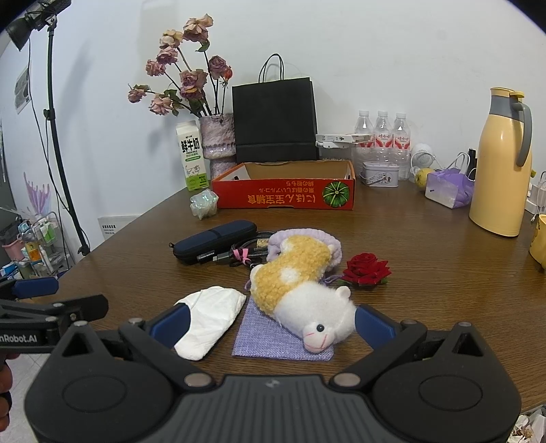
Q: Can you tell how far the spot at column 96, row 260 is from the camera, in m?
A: Looking through the camera, the spot at column 96, row 260 is about 0.439 m away.
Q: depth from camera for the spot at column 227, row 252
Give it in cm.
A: From where the picture was taken, the spot at column 227, row 252 is about 41.0 cm away.
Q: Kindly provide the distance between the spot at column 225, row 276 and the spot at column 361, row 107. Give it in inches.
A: Measured in 3D, the distance from the spot at column 225, row 276 to the spot at column 361, row 107 is 27.3 in.
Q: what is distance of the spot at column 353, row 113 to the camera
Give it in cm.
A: The range from the camera to the spot at column 353, row 113 is 71.4 cm.
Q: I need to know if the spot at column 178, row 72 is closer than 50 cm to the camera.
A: no
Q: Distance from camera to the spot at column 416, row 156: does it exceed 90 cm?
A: no
